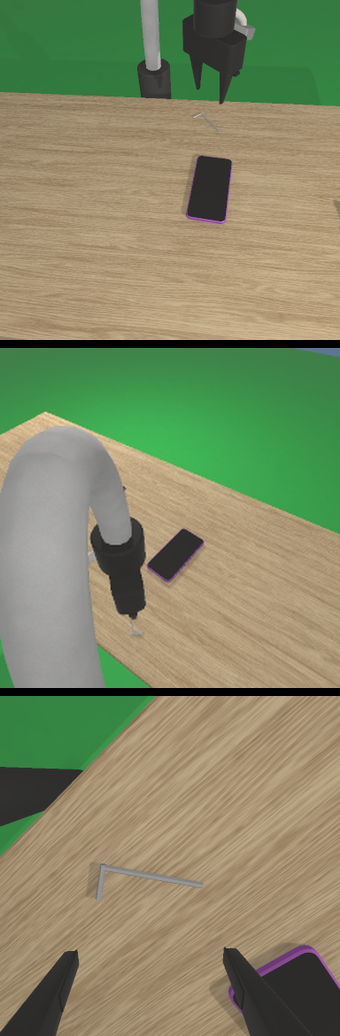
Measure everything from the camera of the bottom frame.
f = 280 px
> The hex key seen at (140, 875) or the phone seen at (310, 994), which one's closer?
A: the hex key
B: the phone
A
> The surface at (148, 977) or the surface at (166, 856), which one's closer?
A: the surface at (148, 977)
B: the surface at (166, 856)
B
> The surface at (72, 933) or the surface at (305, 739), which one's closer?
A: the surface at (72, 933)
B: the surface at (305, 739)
B
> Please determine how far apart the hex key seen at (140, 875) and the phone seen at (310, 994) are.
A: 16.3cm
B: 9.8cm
A
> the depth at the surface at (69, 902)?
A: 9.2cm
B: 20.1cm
B
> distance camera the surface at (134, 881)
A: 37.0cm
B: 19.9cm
B
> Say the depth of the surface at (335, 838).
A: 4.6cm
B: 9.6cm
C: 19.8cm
C
